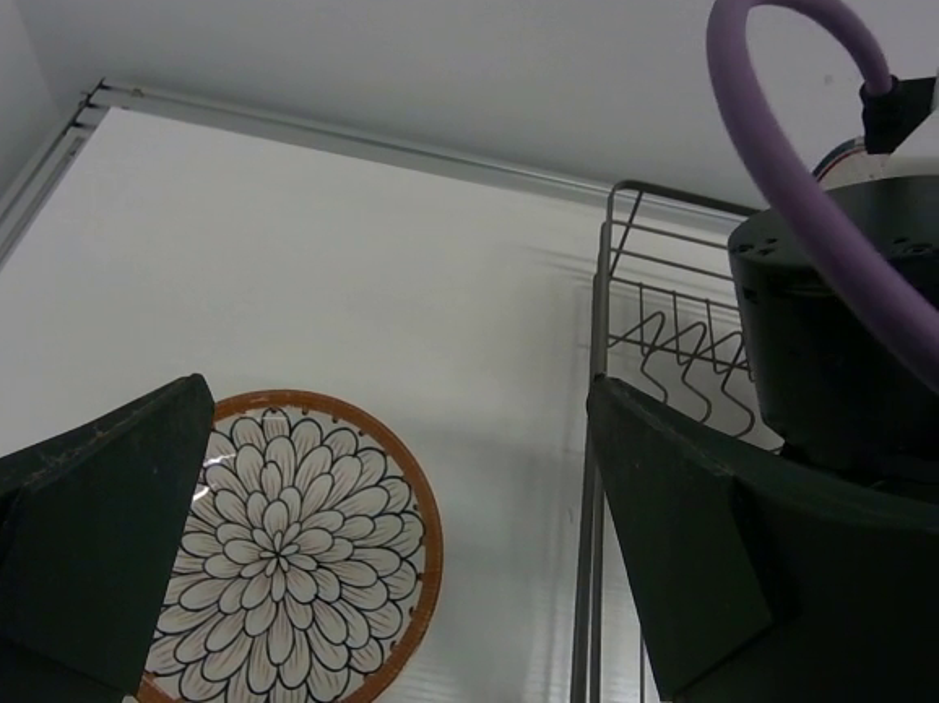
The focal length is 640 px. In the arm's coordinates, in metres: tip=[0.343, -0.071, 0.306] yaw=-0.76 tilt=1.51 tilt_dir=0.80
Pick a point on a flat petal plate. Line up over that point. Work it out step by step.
Flat petal plate: at (298, 559)
Going straight down, the gripper lands at: (332, 631)
Error right in the image ≈ -0.024 m
Error up in the image ≈ 0.042 m
Image right, in the arm's axes = (cos(yaw), sin(yaw)) = (cos(-0.76), sin(-0.76)) = (0.725, -0.689)
Image up, in the arm's axes = (-sin(yaw), cos(yaw)) = (0.689, 0.725)
Move = error right * image right + error up * image up = -0.024 * (0.725, -0.689) + 0.042 * (0.689, 0.725) = (0.012, 0.047) m
New position = tip + move = (0.343, -0.071) + (0.012, 0.047) = (0.355, -0.024) m
Distance to move = sqrt(0.012^2 + 0.047^2) = 0.049 m
Already lined up (within 0.02 m)? 0.049 >= 0.02, so no
